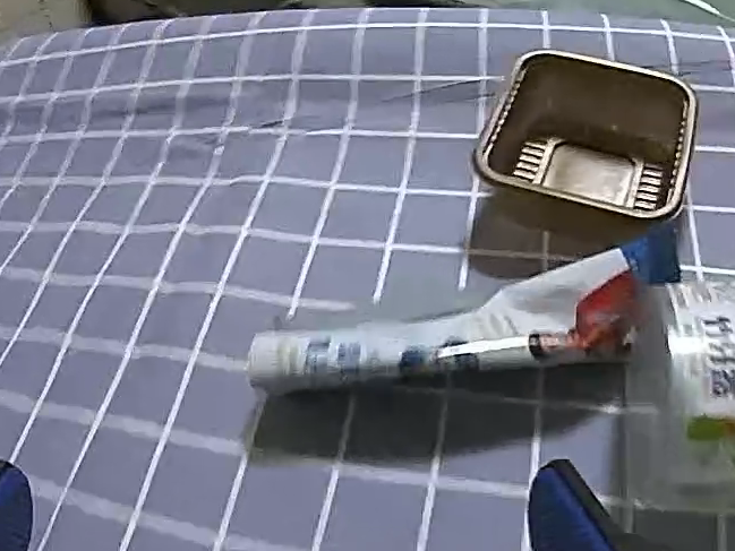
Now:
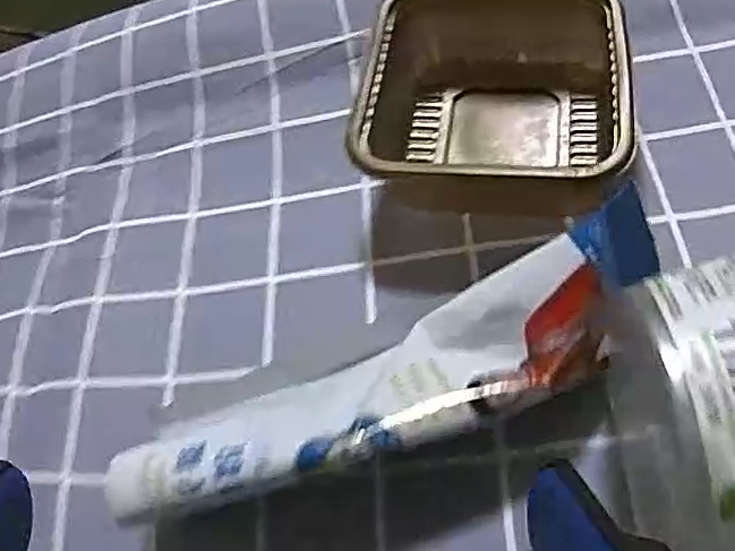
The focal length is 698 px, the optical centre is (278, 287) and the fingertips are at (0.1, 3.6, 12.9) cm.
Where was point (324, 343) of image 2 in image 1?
[423, 298]
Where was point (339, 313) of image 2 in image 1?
[437, 280]
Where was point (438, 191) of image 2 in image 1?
[531, 208]
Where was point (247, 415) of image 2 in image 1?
[359, 330]
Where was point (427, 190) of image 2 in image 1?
[523, 206]
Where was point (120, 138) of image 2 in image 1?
[281, 113]
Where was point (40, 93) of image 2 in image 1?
[216, 59]
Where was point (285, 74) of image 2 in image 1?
[427, 95]
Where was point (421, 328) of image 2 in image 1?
[502, 294]
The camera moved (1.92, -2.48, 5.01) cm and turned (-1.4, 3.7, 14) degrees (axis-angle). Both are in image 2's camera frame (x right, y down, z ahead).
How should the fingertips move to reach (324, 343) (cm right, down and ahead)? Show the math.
Same point in image 1: (423, 298)
Lens distortion: small
Without the rotation = (423, 298) rotated by (1.4, -3.7, -14) degrees = (373, 251)
Shift in y = 251 − 343 = -92 px
Pixels from centre = 251 − 287 = -36 px
Depth = (focal length × move down − pixels from centre × move ahead) / shift = (698 × (-2.48) − (-36) × 5.01) / (-92) = (-1731.04 − (-180.36)) / (-92) = -1550.68 / (-92) = 16.9 cm
Right of the camera = (x − centre x) × depth / focal length = (324 − 278) × 16.9 / 698 = 1.1 cm
Down from the camera = (y − centre y) × depth / focal length = (343 − 287) × 16.9 / 698 = 1.4 cm
Offset = (right, down, depth) − fingertips = (1.1, 1.4, 16.9) − (0.1, 3.6, 12.9) = (1.0, -2.2, 4.0) cm
Would closing now pinch that exact spot? no
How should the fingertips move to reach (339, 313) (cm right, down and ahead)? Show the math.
Same point in image 1: (437, 280)
Lens distortion: small
Without the rotation = (437, 280) rotated by (1.4, -3.7, -14) degrees = (382, 231)
Shift in y = 231 − 313 = -82 px
Pixels from centre = 231 − 287 = -56 px
Depth = (focal length × move down − pixels from centre × move ahead) / shift = (698 × (-2.48) − (-56) × 5.01) / (-82) = (-1731.04 − (-280.56)) / (-82) = -1450.48 / (-82) = 17.7 cm
Right of the camera = (x − centre x) × depth / focal length = (339 − 278) × 17.7 / 698 = 1.5 cm
Down from the camera = (y − centre y) × depth / focal length = (313 − 287) × 17.7 / 698 = 0.7 cm
Offset = (right, down, depth) − fingertips = (1.5, 0.7, 17.7) − (0.1, 3.6, 12.9) = (1.4, -2.9, 4.8) cm
Would closing now pinch that exact spot? no
